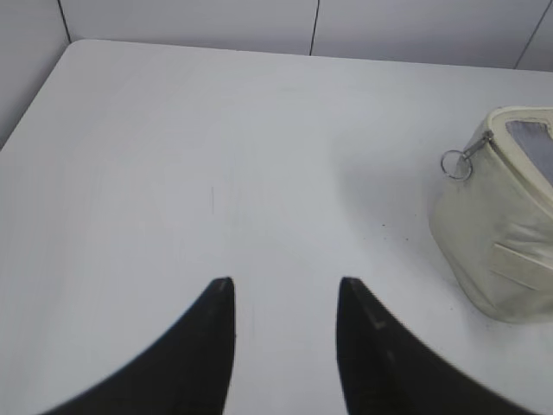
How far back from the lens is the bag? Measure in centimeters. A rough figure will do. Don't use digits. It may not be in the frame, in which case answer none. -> thirty-five centimetres
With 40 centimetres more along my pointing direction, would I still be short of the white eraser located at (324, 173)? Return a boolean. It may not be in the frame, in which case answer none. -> none
